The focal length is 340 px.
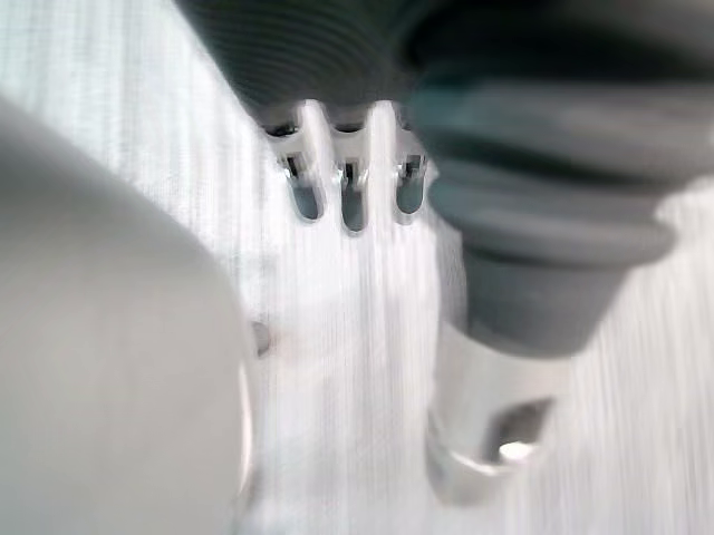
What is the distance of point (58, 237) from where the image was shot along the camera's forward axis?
5.83 inches

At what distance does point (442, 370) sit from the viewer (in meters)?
0.085

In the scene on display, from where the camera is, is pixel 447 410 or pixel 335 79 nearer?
pixel 335 79

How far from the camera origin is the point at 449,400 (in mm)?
83

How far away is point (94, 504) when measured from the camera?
0.468 ft

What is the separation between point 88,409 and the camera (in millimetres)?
151

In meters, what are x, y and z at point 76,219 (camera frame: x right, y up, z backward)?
(-0.139, 0.028, -0.160)

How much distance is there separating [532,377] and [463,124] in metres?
0.051

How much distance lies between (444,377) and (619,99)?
0.065m

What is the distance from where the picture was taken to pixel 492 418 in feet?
0.253

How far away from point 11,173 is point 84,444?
13.5 cm

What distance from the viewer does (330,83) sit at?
0.064 m

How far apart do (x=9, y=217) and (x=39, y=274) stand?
0.098 ft

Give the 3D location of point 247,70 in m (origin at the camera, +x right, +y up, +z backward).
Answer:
(-0.023, 0.040, -0.065)

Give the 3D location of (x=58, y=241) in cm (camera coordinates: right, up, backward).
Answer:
(-13.6, 1.6, -14.7)

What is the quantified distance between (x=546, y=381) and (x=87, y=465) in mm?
182

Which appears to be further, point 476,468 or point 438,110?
point 476,468

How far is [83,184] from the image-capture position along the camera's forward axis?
185mm

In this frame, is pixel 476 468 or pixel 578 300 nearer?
pixel 578 300

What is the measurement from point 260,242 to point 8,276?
0.430 metres

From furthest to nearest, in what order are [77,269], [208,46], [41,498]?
[77,269] > [41,498] > [208,46]

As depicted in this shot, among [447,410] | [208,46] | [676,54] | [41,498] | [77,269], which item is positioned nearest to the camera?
[676,54]

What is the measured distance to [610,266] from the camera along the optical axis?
0.051 meters
